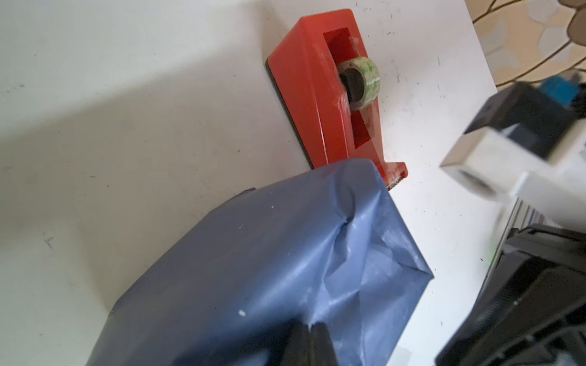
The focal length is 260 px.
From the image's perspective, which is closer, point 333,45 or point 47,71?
point 47,71

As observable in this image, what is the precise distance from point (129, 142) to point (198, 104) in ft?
0.18

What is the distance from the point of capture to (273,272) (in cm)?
8.6

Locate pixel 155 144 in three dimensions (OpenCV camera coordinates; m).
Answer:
(-0.097, -0.026, 0.193)

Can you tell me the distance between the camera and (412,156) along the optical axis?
34.1cm

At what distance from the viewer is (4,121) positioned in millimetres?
158

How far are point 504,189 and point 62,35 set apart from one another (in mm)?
264

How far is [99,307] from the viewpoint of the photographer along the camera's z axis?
0.17 m

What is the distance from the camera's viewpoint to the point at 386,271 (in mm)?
112

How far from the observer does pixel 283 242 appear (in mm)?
93

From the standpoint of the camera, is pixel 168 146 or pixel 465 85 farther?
pixel 465 85

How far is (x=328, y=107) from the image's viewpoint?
21.0 cm

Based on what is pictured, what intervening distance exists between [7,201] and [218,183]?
0.12m

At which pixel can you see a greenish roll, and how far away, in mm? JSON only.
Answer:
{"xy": [359, 84], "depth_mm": 206}

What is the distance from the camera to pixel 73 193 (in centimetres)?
16.8

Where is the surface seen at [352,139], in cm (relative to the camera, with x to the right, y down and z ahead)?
(5.1, -3.4, 21.8)

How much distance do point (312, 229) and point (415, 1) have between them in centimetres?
44.3

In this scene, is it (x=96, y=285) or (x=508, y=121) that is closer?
(x=508, y=121)
